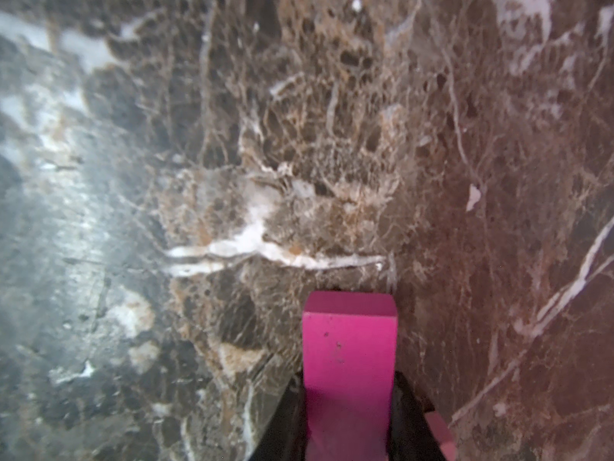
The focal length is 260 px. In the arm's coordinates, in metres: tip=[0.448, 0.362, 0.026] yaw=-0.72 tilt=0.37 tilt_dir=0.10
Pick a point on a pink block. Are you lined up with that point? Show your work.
Pink block: pixel (351, 322)
Where the gripper would land: (345, 384)
Gap right in the picture ~ -0.002 m
Gap up in the picture ~ 0.029 m
Picture right, in the arm's axes = (cos(yaw), sin(yaw)) = (cos(-0.72), sin(-0.72)) = (0.752, -0.659)
Picture up, in the arm's axes = (-sin(yaw), cos(yaw)) = (0.659, 0.752)
Move = gap right * picture right + gap up * picture up = -0.002 * (0.752, -0.659) + 0.029 * (0.659, 0.752) = (0.018, 0.023) m
New position = tip + move = (0.448, 0.362) + (0.018, 0.023) = (0.466, 0.385) m
Distance to move = sqrt(0.018**2 + 0.023**2) = 0.029 m
Lined up (within 0.02 m)? 0.029 >= 0.02, so no
